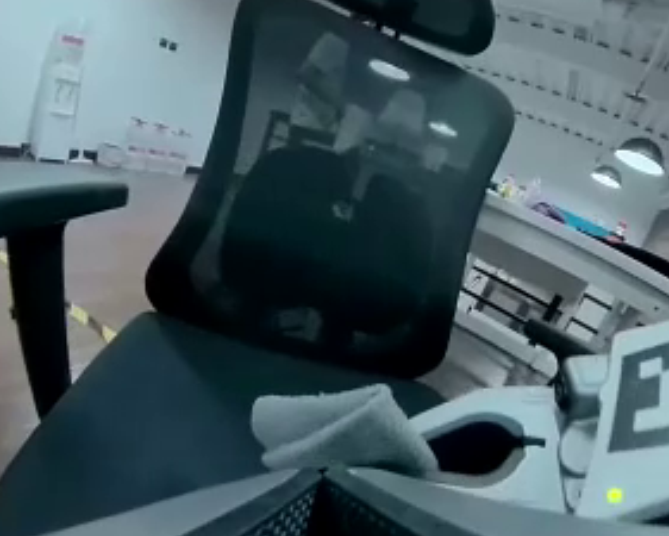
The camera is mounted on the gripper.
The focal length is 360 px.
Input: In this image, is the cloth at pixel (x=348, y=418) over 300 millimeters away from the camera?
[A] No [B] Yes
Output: [A]
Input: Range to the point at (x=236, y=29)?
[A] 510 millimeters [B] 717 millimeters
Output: [A]
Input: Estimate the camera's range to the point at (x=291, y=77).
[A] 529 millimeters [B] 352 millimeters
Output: [A]
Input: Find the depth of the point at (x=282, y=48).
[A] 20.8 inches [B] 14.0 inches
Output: [A]
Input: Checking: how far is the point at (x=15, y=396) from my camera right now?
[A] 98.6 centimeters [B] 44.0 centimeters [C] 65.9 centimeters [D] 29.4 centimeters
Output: [C]
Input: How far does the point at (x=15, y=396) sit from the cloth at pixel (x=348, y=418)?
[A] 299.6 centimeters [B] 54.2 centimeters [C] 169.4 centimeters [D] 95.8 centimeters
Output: [D]
